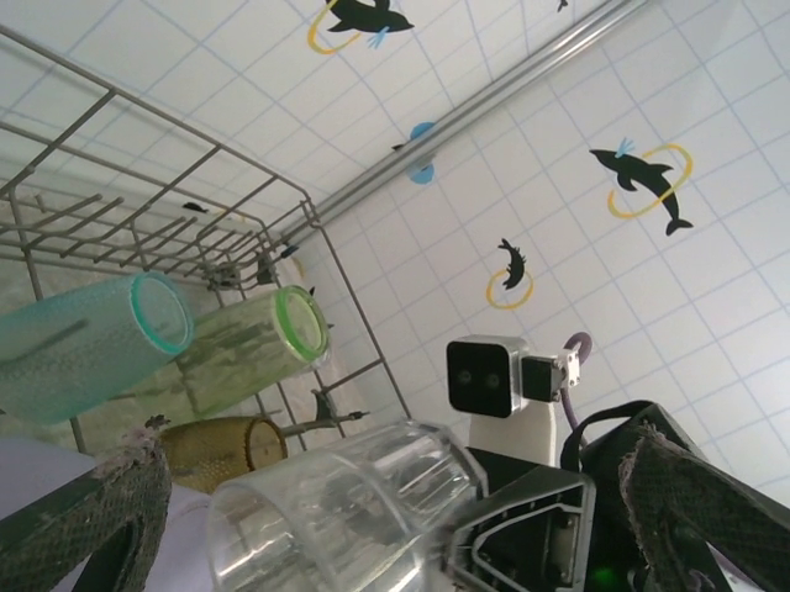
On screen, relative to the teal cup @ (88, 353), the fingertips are lower.
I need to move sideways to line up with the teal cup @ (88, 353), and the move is 181 millimetres to the left.
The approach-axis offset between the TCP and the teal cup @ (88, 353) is 164 millimetres.
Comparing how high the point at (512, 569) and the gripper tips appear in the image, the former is lower.
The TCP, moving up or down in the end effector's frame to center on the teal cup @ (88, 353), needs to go 85 millimetres down.
